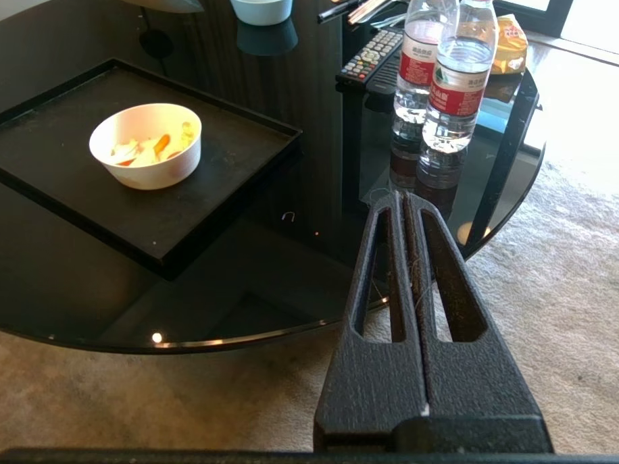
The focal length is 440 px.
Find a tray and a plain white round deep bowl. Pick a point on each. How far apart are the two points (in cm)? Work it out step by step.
Tray: pixel (26, 145), depth ≈ 53.9 cm
Plain white round deep bowl: pixel (152, 120), depth ≈ 53.6 cm
Difference in the image plane ≈ 16.5 cm
Depth difference = 53.9 − 53.6 = 0.3 cm
Straight-line distance = √(difference in the image plane² + depth difference²) = √(16.5² + 0.3²) = 16.5 cm
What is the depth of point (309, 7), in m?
0.859
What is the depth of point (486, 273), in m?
0.988
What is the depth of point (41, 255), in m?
0.437
